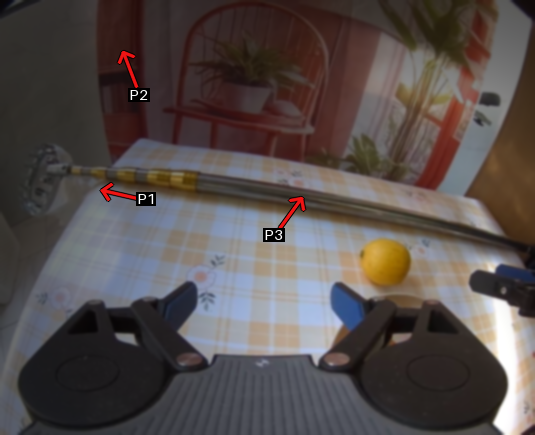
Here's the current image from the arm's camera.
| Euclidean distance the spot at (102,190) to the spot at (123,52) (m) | 0.550 |
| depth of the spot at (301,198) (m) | 0.344 |
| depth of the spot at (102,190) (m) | 0.328 |
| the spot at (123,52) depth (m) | 0.540 |
